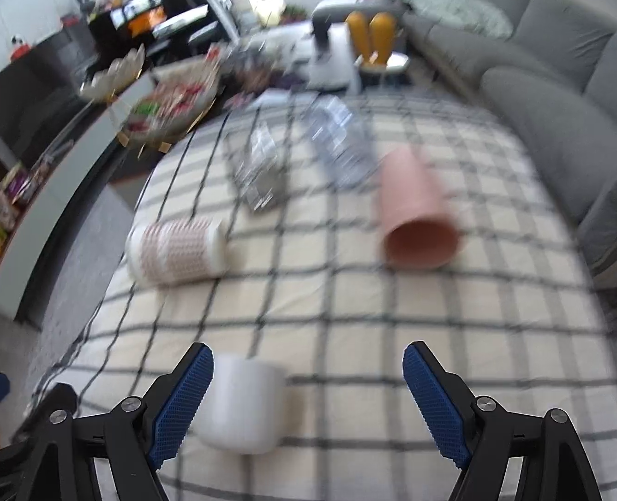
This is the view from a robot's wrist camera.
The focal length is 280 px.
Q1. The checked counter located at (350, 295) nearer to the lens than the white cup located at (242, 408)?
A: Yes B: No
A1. B

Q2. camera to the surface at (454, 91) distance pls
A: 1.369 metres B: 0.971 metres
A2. A

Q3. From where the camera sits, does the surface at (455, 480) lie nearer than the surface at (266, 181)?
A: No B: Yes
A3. B

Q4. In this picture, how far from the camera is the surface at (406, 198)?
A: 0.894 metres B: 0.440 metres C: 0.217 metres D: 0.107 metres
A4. C

